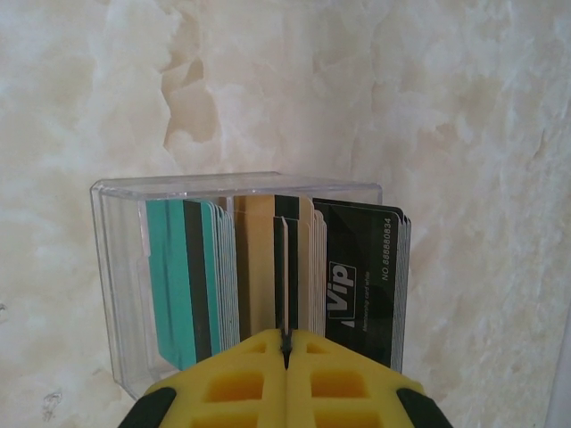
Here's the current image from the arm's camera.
Query: What's farther from the viewpoint: the spot at pixel <130, 193> or the spot at pixel <277, 64>?
Result: the spot at pixel <277, 64>
Query: What depth does the camera see the spot at pixel <190, 94> at, in cm? Roughly is fine. Say it as you would aloud.
Result: seventeen centimetres
Query: Tell which is farther away: the spot at pixel <336, 246> or the spot at pixel <470, 410>.
Result: the spot at pixel <470, 410>
Query: What's the distance from my viewpoint to the spot at pixel <154, 348>, in cm? Roughly is fine. Say it as you would aloud.
Result: nineteen centimetres
Query: Tell me the distance between the camera and the spot at pixel <102, 406>. Give it in cm. Roughly is fine. Say it as you would aloud.
Result: eighteen centimetres
Query: How far is the spot at pixel <336, 246> located from the spot at pixel <102, 406>, in cm? Roughly is fine. Say it as you would aloud.
Result: fifteen centimetres
